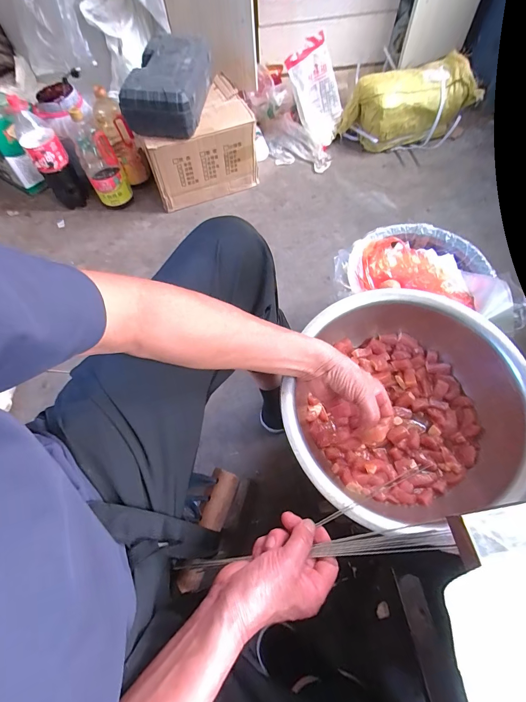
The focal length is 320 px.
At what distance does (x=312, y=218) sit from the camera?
1051 millimetres

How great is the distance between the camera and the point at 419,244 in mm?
669

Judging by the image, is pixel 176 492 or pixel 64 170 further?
pixel 64 170

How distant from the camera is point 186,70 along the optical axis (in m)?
0.868

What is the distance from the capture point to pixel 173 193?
1.042 meters

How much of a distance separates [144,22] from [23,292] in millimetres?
1300

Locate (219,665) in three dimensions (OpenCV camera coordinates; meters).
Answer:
(-0.035, 0.251, 0.258)

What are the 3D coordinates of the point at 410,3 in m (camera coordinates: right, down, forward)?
(0.460, -1.086, 1.012)

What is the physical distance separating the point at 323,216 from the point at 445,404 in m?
0.775

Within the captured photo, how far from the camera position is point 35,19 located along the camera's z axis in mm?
966

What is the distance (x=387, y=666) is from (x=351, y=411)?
0.511m

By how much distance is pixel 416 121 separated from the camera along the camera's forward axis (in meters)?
1.086

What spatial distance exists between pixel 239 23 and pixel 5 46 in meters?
0.787

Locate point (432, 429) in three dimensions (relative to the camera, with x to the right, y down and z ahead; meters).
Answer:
(0.246, 0.114, 0.470)

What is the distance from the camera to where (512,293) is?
559mm

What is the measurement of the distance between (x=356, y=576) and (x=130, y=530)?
51.3cm

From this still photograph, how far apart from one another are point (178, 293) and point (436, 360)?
0.405 m

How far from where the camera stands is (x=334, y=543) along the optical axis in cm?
34.4

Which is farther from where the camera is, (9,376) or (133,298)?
(133,298)

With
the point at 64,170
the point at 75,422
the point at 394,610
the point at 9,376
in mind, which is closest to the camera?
the point at 9,376

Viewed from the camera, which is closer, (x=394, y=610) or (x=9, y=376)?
(x=9, y=376)

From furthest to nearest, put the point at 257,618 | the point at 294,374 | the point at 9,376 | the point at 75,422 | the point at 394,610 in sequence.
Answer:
1. the point at 394,610
2. the point at 294,374
3. the point at 75,422
4. the point at 257,618
5. the point at 9,376

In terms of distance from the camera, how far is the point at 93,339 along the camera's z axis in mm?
250
